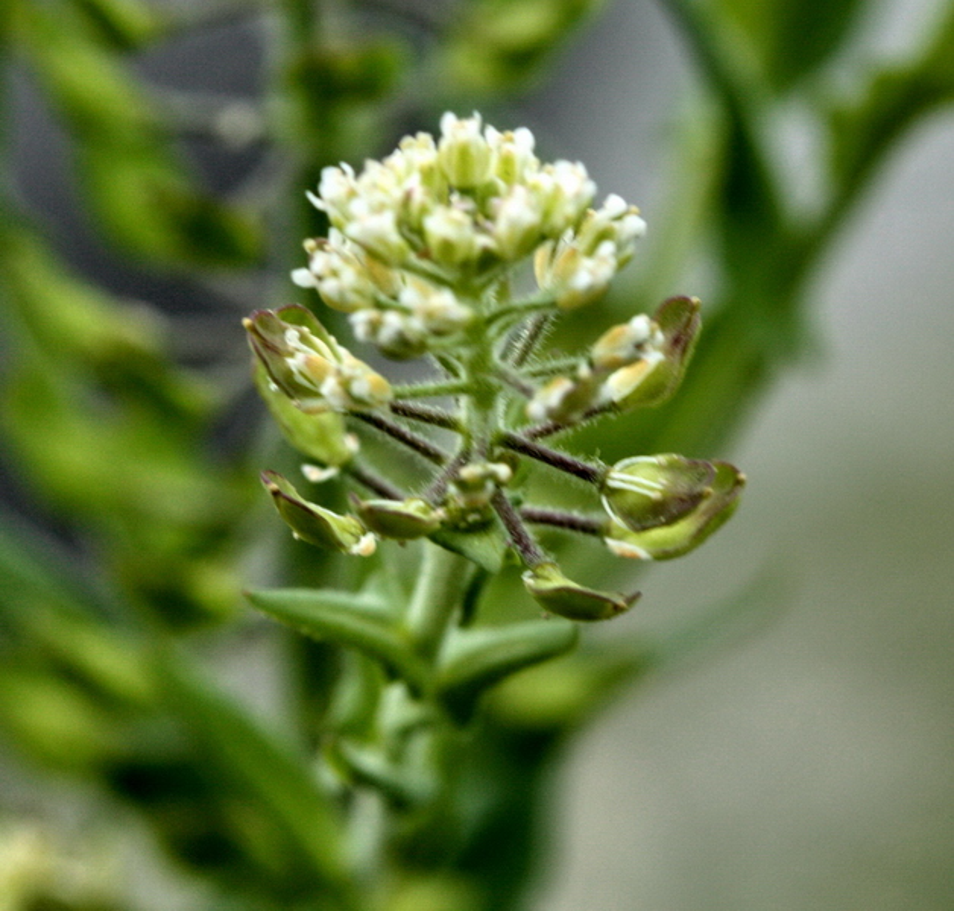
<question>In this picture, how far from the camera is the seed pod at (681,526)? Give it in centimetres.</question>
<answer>4.7 centimetres</answer>
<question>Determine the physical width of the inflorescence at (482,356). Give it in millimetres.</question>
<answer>15 millimetres</answer>
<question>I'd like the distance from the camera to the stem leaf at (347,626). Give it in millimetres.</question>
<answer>50 millimetres</answer>
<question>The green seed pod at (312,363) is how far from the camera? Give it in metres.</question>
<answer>0.046 metres</answer>
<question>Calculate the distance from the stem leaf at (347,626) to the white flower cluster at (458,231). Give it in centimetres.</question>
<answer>1.3 centimetres</answer>
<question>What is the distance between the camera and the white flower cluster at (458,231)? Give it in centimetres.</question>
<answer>4.5 centimetres</answer>
